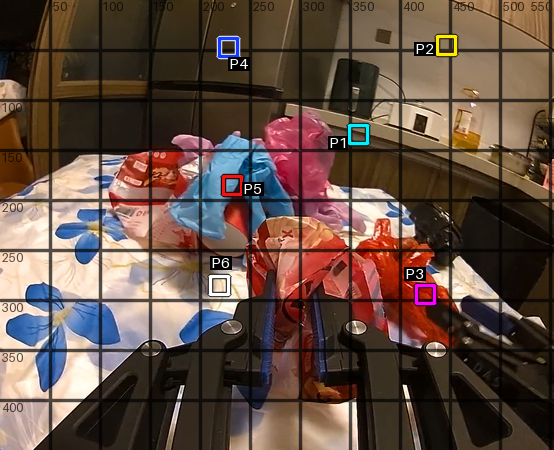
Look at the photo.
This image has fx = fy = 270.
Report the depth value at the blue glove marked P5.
18.5 cm.
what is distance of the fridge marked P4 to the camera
82.9 cm.
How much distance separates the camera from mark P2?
98.2 cm.
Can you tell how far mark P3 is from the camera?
19.0 cm.
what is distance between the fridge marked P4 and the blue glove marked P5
92.8 cm.
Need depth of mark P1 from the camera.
89.9 cm.
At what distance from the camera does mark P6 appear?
20.9 cm.
